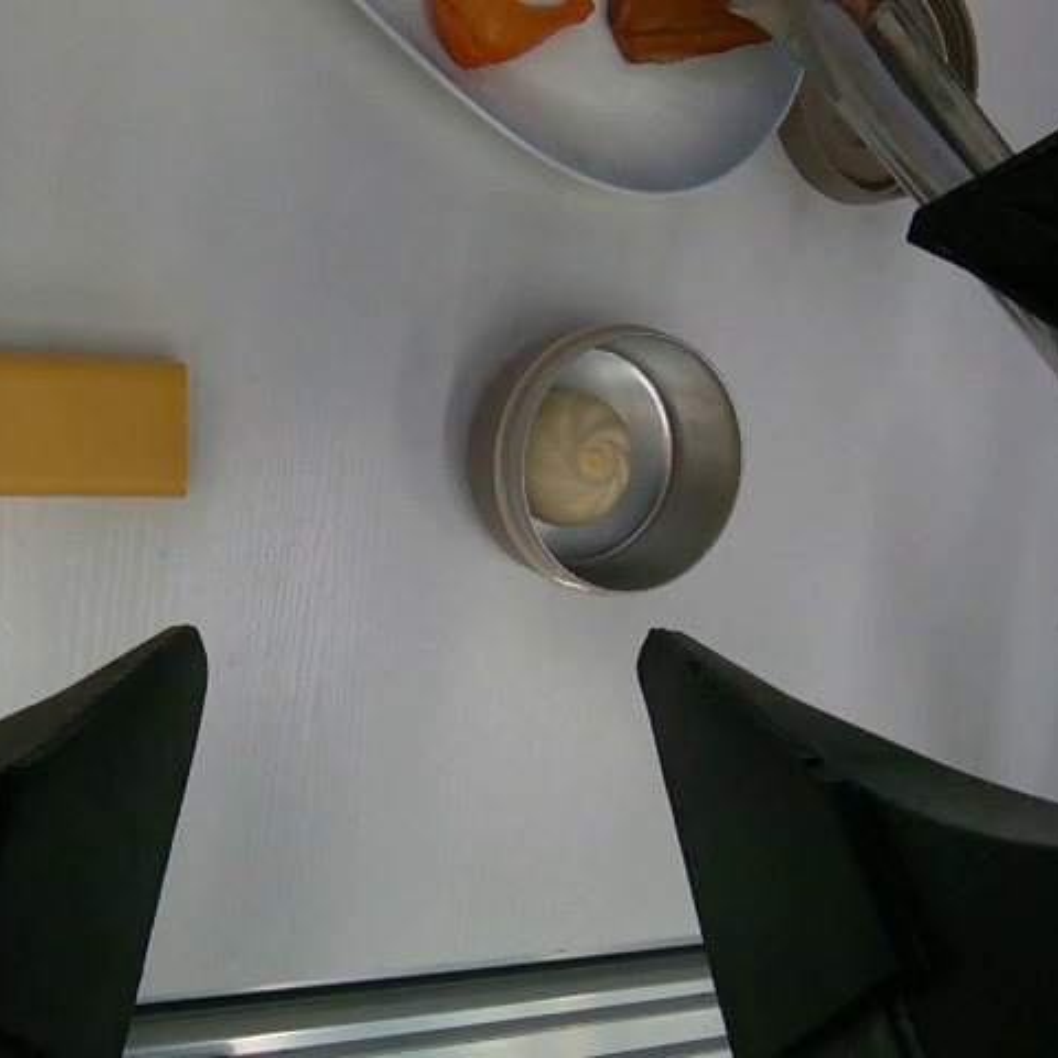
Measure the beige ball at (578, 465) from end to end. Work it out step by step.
Physical size ~ 5.7 cm
Edge pixels: (578, 393), (578, 525)
Apparent size = 525 - 393 = 132 px
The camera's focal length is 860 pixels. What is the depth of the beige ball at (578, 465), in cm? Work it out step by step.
Distance = focal length * physical size / apparent size = 860 * 5.7 / 132 = 37.1 cm
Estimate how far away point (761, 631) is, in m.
0.461
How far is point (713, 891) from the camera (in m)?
0.115
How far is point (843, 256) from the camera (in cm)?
44.3
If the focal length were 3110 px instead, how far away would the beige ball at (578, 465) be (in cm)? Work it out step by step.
Distance = focal length * physical size / apparent size = 3110 * 5.7 / 132 = 134.3 cm
